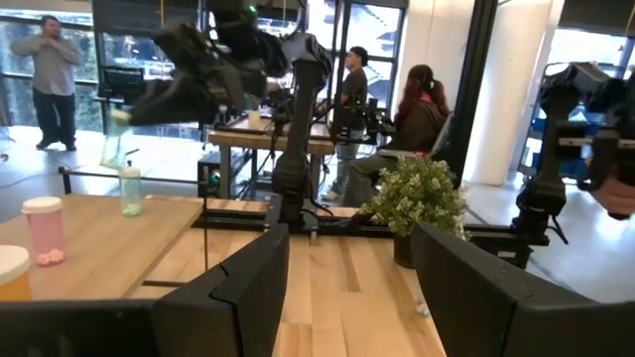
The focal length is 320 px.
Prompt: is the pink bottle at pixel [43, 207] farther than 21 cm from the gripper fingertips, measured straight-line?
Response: Yes.

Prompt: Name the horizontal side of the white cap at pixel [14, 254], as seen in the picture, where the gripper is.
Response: Right.

